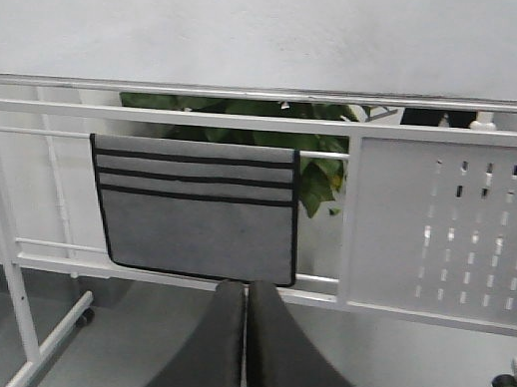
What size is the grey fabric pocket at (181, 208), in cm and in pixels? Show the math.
True size ≈ 36.1 cm
Edges: (99, 202), (296, 218)
Size in the image = √((296 - 99)² + (218 - 202)²) = 198 px
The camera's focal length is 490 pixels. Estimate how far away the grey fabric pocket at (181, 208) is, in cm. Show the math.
Distance from the camera = focal length × true size / size in the image = 490 × 36.1 / 198 = 89.3 cm
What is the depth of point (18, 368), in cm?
119.2
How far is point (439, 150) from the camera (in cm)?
79.7
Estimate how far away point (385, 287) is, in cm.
94.1
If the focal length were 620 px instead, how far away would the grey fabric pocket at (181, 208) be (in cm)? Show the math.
Distance from the camera = focal length × true size / size in the image = 620 × 36.1 / 198 = 113.0 cm
